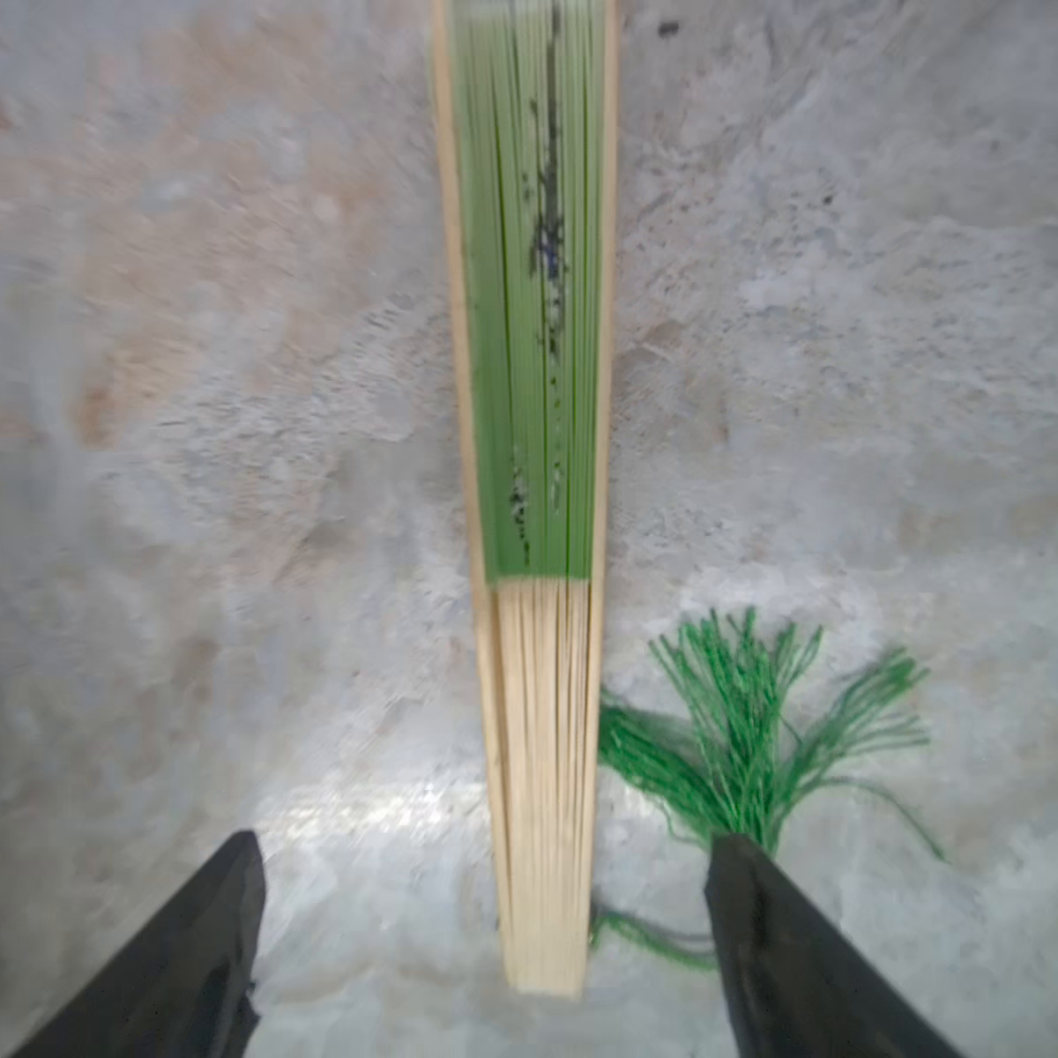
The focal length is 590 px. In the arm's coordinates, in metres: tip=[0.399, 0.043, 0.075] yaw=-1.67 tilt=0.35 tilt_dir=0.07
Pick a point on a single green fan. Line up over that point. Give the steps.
Single green fan: pixel (534, 365)
Spot straight below the gripper: (524, 744)
Offset right in the picture ≈ 0.002 m
Offset up in the picture ≈ 0.078 m
Picture right, in the arm's axes = (cos(yaw), sin(yaw)) = (cos(-1.67), sin(-1.67)) = (-0.099, -0.995)
Picture up, in the arm's axes = (-sin(yaw), cos(yaw)) = (0.995, -0.099)
Move = offset right * picture right + offset up * picture up = 0.002 * (-0.099, -0.995) + 0.078 * (0.995, -0.099) = (0.077, -0.010) m
Target = tip + move = (0.399, 0.043) + (0.077, -0.010) = (0.476, 0.033) m
Distance to move = sqrt(0.077^2 + (-0.010)^2) = 0.078 m
Lined up to begin with (within 0.02 m)? 0.078 >= 0.02, so no
